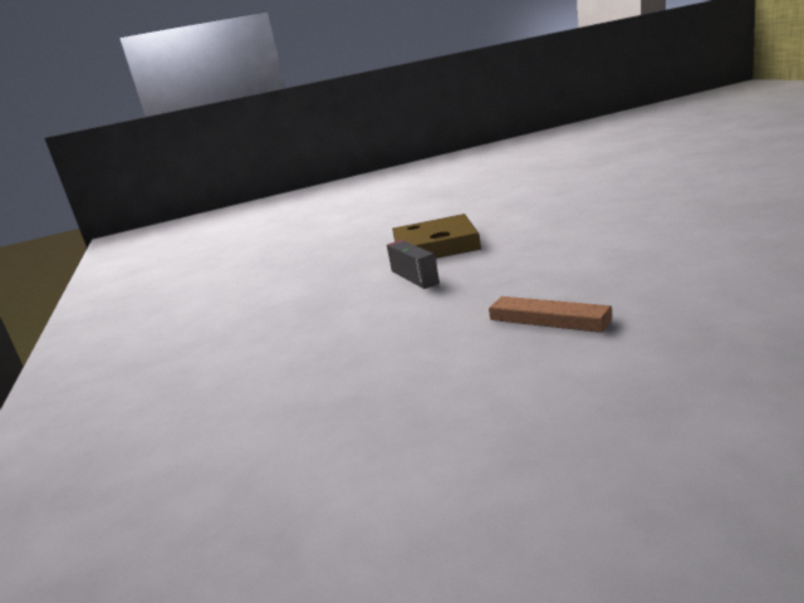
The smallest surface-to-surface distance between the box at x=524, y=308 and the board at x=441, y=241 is 5.6in.
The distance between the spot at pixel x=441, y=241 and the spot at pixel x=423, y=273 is 3.0in.
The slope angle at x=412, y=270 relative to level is 90°.
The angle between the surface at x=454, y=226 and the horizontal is 1°.
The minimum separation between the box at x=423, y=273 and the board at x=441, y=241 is 0.3in.
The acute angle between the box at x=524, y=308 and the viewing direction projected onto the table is 52°.
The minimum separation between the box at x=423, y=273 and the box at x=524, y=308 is 3.3in.
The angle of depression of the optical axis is 23°.
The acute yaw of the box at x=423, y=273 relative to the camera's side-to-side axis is 63°.
